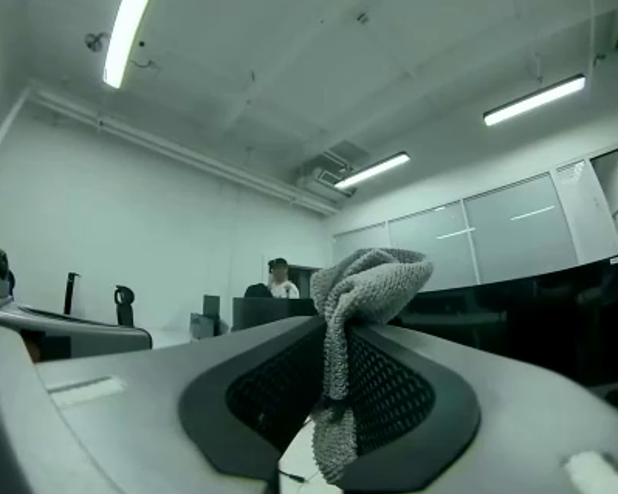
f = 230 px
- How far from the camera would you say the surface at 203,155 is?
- Its depth is about 2.69m.
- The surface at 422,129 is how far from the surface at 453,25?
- About 1.76m, straight-line.
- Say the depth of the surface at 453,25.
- Approximately 1.41m.
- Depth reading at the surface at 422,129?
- Depth: 3.10m.
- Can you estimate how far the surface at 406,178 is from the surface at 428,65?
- The distance is about 1.69m.
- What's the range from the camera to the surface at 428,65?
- It's about 1.96m away.
